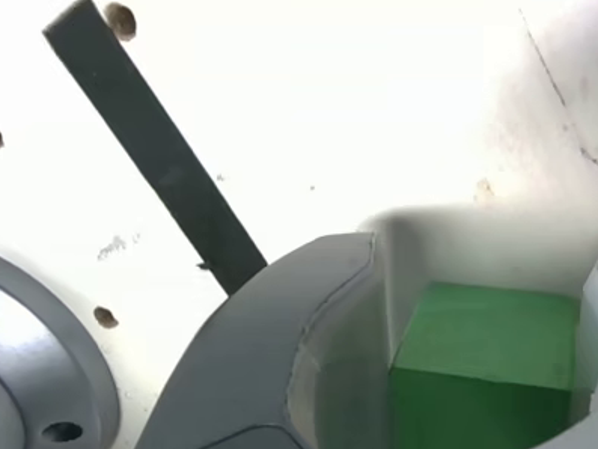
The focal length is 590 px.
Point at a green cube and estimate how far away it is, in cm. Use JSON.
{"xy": [482, 372], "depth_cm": 12.1}
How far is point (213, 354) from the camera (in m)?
0.087
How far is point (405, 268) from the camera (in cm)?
16.1
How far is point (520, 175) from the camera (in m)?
0.140
